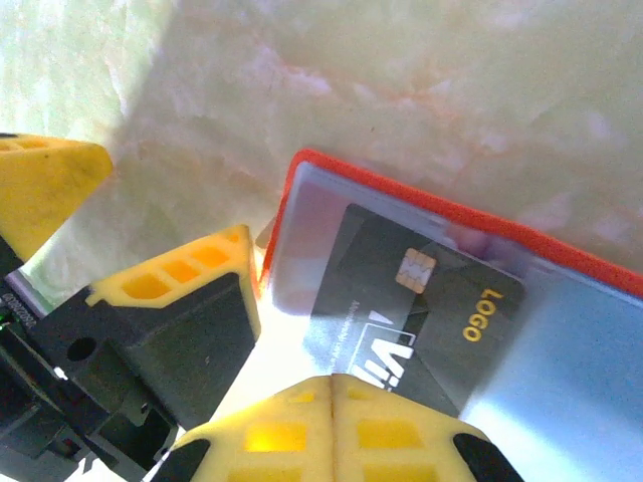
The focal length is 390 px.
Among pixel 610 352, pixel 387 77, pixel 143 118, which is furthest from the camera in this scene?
pixel 143 118

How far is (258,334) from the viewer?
138 mm

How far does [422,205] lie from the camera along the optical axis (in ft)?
0.38

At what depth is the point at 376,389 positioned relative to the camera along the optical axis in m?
0.08

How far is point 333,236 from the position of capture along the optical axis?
0.13 metres

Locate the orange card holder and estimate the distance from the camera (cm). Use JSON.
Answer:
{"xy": [422, 201], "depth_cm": 11.5}

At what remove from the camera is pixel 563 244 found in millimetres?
100

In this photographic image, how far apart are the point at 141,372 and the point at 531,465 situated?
0.11 metres

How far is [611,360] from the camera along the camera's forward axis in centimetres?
9.3

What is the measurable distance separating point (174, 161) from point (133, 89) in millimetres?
42

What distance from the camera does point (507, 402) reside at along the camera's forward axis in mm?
109

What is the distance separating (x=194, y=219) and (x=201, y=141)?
34mm

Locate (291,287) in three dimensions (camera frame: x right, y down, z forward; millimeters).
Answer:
(-12, 17, 147)

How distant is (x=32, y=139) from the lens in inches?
6.87

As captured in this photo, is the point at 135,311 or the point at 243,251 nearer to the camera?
the point at 135,311

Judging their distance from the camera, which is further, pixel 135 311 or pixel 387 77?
pixel 387 77

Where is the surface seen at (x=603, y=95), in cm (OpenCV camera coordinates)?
(6.6, -3.4, 9.1)

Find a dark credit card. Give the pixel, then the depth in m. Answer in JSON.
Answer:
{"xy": [422, 301], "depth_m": 0.118}

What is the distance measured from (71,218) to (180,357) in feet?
0.56
